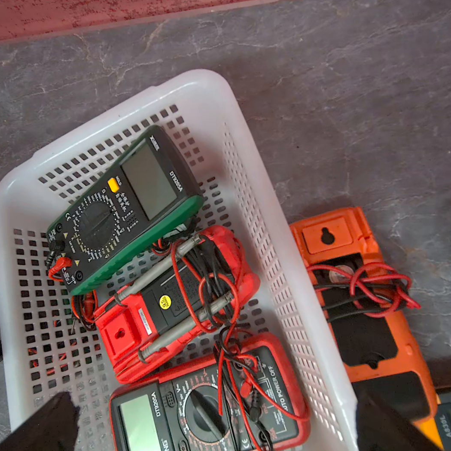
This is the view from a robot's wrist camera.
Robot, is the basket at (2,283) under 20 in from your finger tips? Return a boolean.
True
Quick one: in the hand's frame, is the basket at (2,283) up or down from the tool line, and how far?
Down by 2.5 in
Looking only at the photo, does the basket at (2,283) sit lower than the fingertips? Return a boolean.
False
